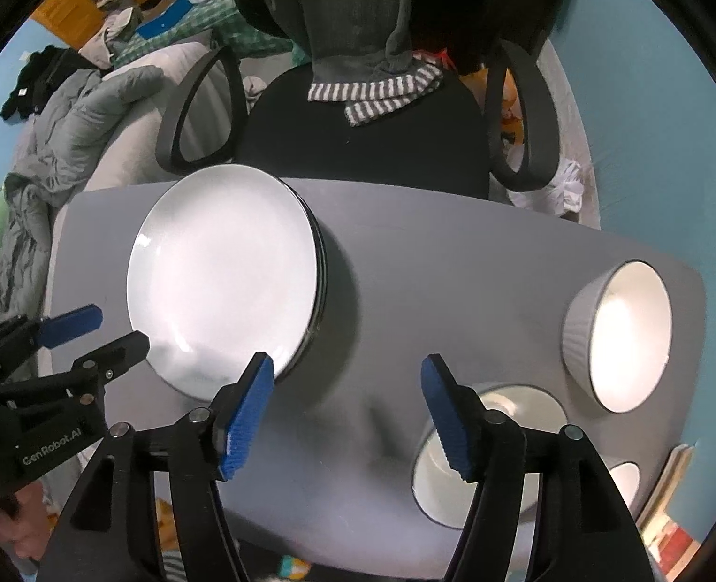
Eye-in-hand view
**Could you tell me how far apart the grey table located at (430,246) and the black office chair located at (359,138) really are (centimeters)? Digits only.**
35.0

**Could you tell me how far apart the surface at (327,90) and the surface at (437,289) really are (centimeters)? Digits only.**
47.4

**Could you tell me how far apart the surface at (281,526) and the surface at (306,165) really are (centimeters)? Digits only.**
53.4

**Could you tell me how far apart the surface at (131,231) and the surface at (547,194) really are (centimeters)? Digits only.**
76.2

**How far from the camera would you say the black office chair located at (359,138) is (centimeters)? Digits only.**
46.8

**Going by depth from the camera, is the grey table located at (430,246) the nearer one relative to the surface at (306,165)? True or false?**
true

